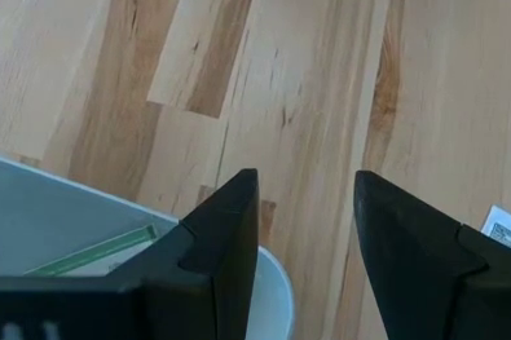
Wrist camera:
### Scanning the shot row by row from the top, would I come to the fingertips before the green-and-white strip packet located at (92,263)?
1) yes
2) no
1)

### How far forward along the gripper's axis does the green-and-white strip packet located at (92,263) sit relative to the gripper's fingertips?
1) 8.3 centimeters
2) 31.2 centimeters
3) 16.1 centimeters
1)

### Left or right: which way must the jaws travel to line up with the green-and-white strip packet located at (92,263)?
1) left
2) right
1)

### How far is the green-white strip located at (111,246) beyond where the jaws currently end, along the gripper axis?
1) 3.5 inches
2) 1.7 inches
1)

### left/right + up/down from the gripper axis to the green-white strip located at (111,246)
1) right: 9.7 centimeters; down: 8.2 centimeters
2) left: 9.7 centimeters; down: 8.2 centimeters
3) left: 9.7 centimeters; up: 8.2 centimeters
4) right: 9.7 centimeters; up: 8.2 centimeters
2)

